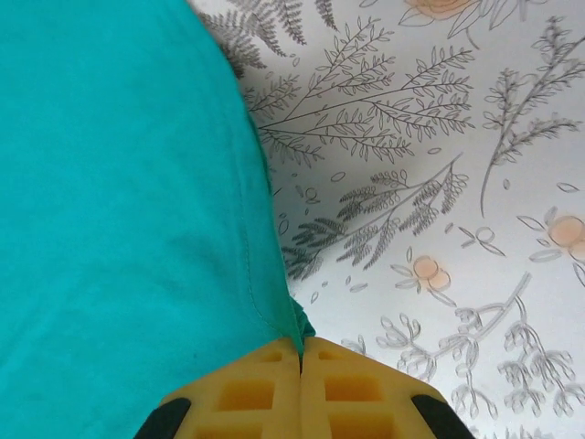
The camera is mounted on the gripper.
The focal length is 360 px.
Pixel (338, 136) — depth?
7.2 inches

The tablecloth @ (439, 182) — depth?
6.5 inches

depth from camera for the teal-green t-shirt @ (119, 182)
9.1 inches

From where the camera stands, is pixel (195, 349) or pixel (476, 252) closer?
pixel (476, 252)

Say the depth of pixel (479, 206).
6.2 inches

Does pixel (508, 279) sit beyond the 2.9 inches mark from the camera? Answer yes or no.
yes

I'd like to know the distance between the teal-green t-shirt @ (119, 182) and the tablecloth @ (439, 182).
7.6 inches

